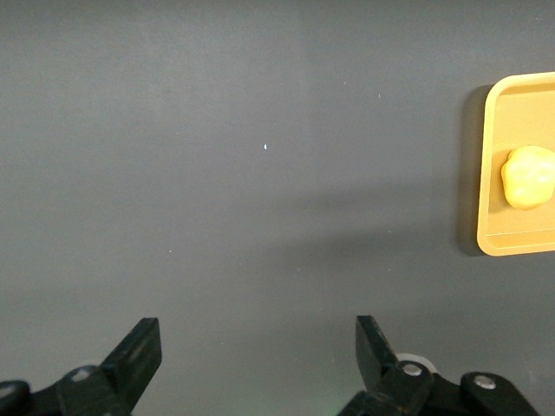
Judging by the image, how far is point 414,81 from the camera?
474mm

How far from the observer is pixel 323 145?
1.612 ft

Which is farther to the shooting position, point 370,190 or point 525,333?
point 525,333

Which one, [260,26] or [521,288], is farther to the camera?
[521,288]

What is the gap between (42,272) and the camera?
52.2cm

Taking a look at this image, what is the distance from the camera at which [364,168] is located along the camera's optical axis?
503 millimetres

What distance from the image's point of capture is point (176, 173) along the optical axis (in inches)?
19.43

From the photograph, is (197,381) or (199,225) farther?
(197,381)

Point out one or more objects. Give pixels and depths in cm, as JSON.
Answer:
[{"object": "tray", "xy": [489, 173], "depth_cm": 48.7}]

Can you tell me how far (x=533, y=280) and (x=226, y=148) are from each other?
21.63 inches

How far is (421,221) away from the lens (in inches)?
20.73

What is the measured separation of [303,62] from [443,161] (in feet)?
0.834

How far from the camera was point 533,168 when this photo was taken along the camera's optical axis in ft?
1.514

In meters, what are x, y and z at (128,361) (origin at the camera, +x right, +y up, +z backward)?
(-0.054, -0.054, -0.120)

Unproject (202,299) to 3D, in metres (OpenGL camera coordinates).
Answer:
(-0.126, -0.142, -0.545)

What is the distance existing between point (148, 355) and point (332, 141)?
0.410 metres

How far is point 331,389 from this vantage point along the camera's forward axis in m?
0.597

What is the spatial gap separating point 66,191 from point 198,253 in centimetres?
21.3
